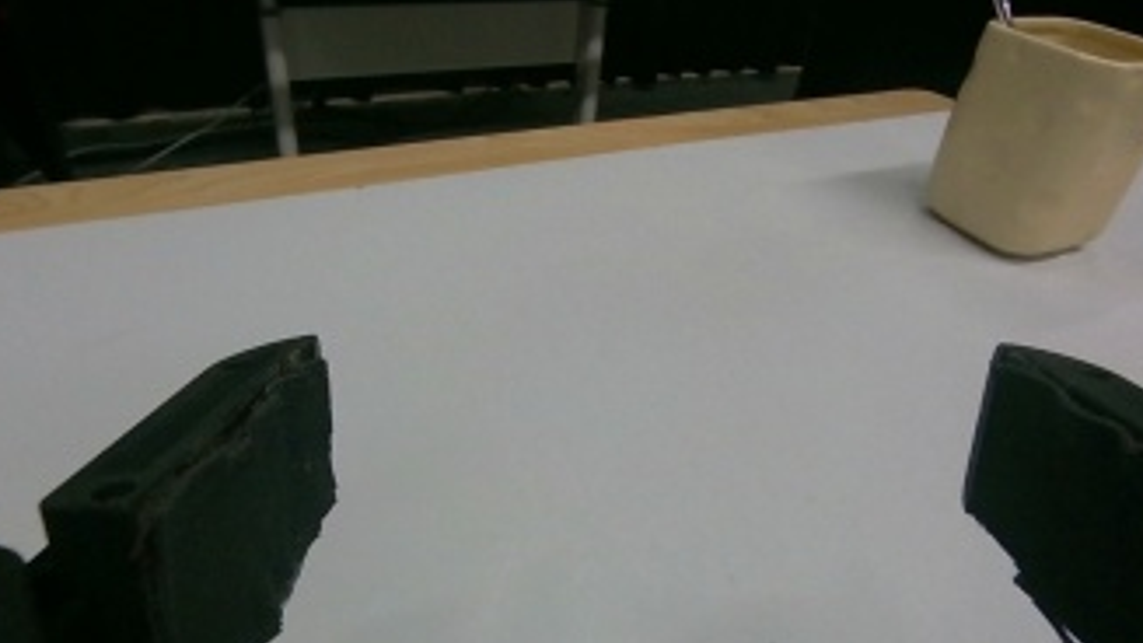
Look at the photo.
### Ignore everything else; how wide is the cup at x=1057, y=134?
~10.2 cm.

